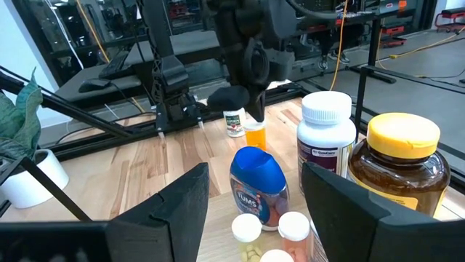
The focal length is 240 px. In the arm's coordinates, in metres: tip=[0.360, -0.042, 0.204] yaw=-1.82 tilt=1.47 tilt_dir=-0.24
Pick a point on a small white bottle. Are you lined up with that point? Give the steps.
Small white bottle: at (235, 116)
Where the gripper would land, going straight down: below the picture
Gap right in the picture: about -0.036 m
Gap up in the picture: about 0.393 m
Picture right, in the arm's axes = (cos(yaw), sin(yaw)) = (cos(-1.82), sin(-1.82)) = (-0.247, -0.969)
Picture up, in the arm's axes = (-sin(yaw), cos(yaw)) = (0.969, -0.247)
Move = gap right * picture right + gap up * picture up = -0.036 * (-0.247, -0.969) + 0.393 * (0.969, -0.247) = (0.390, -0.062) m
Target = tip + move = (0.360, -0.042) + (0.390, -0.062) = (0.750, -0.104) m
Length of the move = sqrt(0.390^2 + (-0.062)^2) = 0.395 m
Lined up (within 0.02 m)? 0.395 >= 0.02, so no
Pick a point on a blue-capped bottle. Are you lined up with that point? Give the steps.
Blue-capped bottle: at (259, 185)
Where the gripper would land, going straight down: below the picture
Gap right in the picture: about -0.002 m
Gap up in the picture: about 0.094 m
Picture right, in the arm's axes = (cos(yaw), sin(yaw)) = (cos(-1.82), sin(-1.82)) = (-0.247, -0.969)
Picture up, in the arm's axes = (-sin(yaw), cos(yaw)) = (0.969, -0.247)
Move = gap right * picture right + gap up * picture up = -0.002 * (-0.247, -0.969) + 0.094 * (0.969, -0.247) = (0.092, -0.021) m
Target = tip + move = (0.360, -0.042) + (0.092, -0.021) = (0.452, -0.063) m
Length of the move = sqrt(0.092^2 + (-0.021)^2) = 0.094 m
Lined up (within 0.02 m)? 0.094 >= 0.02, so no
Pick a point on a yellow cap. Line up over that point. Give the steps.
Yellow cap: at (402, 134)
Where the gripper would land, going straight down: below the picture
Gap right in the picture: about 0.105 m
Gap up in the picture: about 0.061 m
Picture right, in the arm's axes = (cos(yaw), sin(yaw)) = (cos(-1.82), sin(-1.82)) = (-0.247, -0.969)
Picture up, in the arm's axes = (-sin(yaw), cos(yaw)) = (0.969, -0.247)
Move = gap right * picture right + gap up * picture up = 0.105 * (-0.247, -0.969) + 0.061 * (0.969, -0.247) = (0.033, -0.117) m
Target = tip + move = (0.360, -0.042) + (0.033, -0.117) = (0.393, -0.159) m
Length of the move = sqrt(0.033^2 + (-0.117)^2) = 0.122 m
Lined up to begin with (within 0.02 m)? 0.122 >= 0.02, so no
